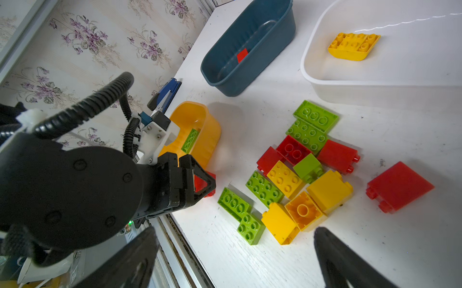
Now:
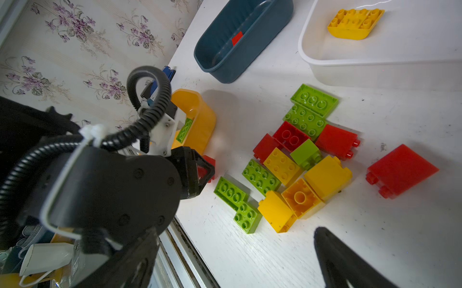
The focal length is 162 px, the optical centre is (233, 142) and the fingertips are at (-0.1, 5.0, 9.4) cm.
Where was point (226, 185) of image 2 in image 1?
[230, 196]
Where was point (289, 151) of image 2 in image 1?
[292, 164]
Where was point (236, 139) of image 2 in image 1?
[240, 150]
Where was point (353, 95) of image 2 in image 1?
[353, 113]
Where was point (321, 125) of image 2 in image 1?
[323, 140]
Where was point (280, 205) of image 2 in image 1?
[283, 217]
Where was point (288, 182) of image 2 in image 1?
[291, 195]
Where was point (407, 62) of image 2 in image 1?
[402, 86]
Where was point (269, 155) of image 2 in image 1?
[272, 168]
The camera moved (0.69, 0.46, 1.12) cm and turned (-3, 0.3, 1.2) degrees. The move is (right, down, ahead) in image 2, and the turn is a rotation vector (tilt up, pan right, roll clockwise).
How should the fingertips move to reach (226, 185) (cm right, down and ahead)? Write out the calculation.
In image 1: (230, 196)
Lens distortion: small
Without the rotation = (230, 196) rotated by (3, -0.3, -1.2) degrees = (230, 187)
Shift in x = 230 - 226 = 4 px, too small to triangulate
Depth ~ 29.1 cm
Right of the camera ~ -1.3 cm
Down from the camera ~ 7.2 cm
From the fingertips = (right, down, depth) - fingertips = (-1.3, 7.2, 29.1) - (-0.1, 5.0, 9.4) = (-1.2, 2.2, 19.7) cm
Between the fingers? no
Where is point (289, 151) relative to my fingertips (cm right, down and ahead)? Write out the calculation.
In image 1: (292, 164)
Lens distortion: small
Without the rotation = (292, 164) rotated by (3, -0.3, -1.2) degrees = (291, 154)
Shift in y = 154 - 151 = 3 px, too small to triangulate
Depth ~ 23.1 cm
Right of the camera = (x - centre x) * depth / focal length = (289 - 233) * 23.1 / 162 = 8.0 cm
Down from the camera = (y - centre y) * depth / focal length = (151 - 142) * 23.1 / 162 = 1.3 cm
From the fingertips = (right, down, depth) - fingertips = (8.0, 1.3, 23.1) - (-0.1, 5.0, 9.4) = (8.1, -3.7, 13.7) cm
Between the fingers? no
